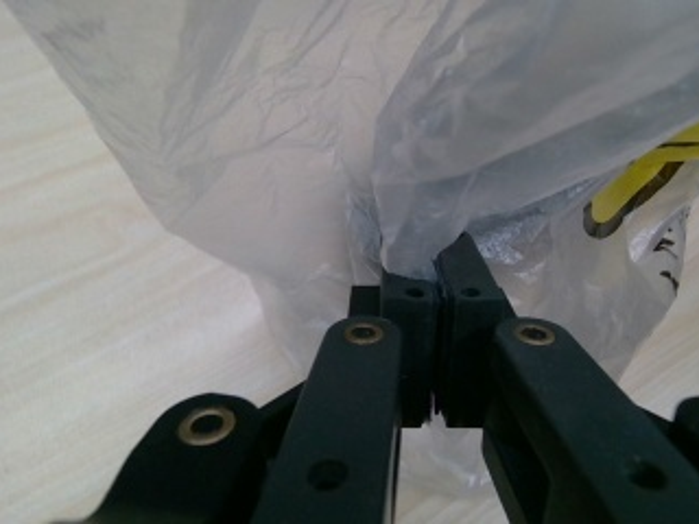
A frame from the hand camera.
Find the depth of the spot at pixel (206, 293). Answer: 0.217 meters
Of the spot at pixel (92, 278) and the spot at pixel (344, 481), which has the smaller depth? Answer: the spot at pixel (344, 481)
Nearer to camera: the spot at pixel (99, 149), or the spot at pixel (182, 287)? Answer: the spot at pixel (182, 287)
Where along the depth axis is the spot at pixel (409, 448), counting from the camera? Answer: 0.181 meters
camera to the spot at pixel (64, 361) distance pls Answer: 0.201 meters
